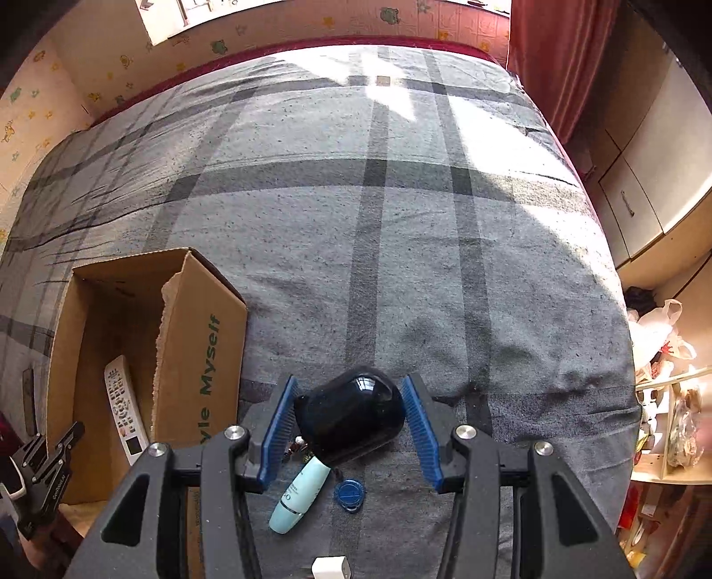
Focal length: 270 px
range to the bed at column 401, row 223: 11.9 inches
closest between the black mouse at column 352, row 414 and the spot at pixel column 414, row 169: the black mouse at column 352, row 414
foreground pick, the spot at pixel column 126, row 249 vs the spot at pixel column 429, row 317: the spot at pixel column 429, row 317
the spot at pixel column 260, row 439 depth: 2.7 inches
farther of the spot at pixel column 477, row 414 and the spot at pixel column 195, row 201: the spot at pixel column 195, row 201
the spot at pixel column 560, row 442 distance to camera: 7.3 inches
the spot at pixel column 260, row 439–the black mouse at column 352, row 414 distance: 1.5 inches
